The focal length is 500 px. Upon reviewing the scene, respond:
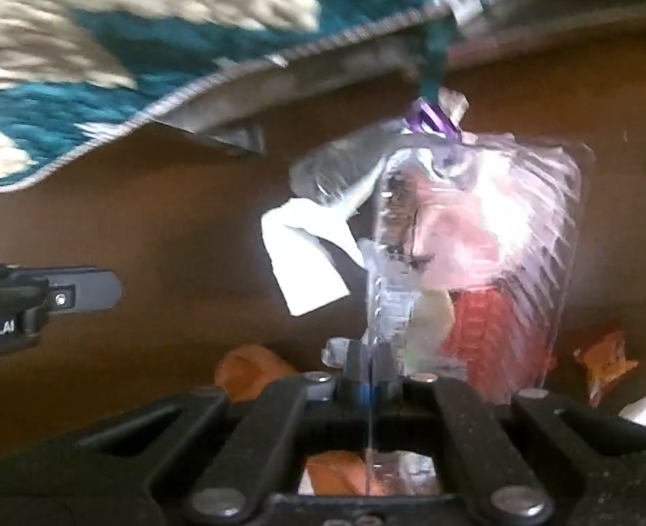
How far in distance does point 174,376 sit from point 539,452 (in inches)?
23.46

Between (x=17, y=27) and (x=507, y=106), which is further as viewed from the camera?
(x=507, y=106)

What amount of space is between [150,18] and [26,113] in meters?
0.154

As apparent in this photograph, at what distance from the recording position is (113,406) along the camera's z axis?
68.5cm

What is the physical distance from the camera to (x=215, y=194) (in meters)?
0.579

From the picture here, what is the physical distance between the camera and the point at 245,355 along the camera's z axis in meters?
0.512

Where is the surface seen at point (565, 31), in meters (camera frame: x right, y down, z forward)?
(0.171, -0.165, 0.304)

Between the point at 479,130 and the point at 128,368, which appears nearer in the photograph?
the point at 479,130

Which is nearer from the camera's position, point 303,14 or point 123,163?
point 303,14

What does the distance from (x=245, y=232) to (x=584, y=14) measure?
1.317 feet

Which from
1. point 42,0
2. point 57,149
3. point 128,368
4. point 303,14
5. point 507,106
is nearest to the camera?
point 42,0

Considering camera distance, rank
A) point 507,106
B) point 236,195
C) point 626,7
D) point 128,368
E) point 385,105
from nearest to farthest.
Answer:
point 626,7 → point 507,106 → point 385,105 → point 236,195 → point 128,368

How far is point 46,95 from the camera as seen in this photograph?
0.965 feet

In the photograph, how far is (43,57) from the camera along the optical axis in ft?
0.816

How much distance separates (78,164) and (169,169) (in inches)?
9.12

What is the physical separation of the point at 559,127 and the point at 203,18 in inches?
12.19

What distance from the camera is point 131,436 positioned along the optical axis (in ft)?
0.257

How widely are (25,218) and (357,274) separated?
0.711m

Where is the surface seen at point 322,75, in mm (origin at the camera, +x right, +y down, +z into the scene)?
(-2, -149, 386)

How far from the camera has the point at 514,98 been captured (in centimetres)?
41.0

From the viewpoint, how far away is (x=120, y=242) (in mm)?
669

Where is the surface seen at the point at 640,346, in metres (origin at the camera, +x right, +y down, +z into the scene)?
(0.257, 0.073, 0.352)

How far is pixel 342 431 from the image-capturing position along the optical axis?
0.097m
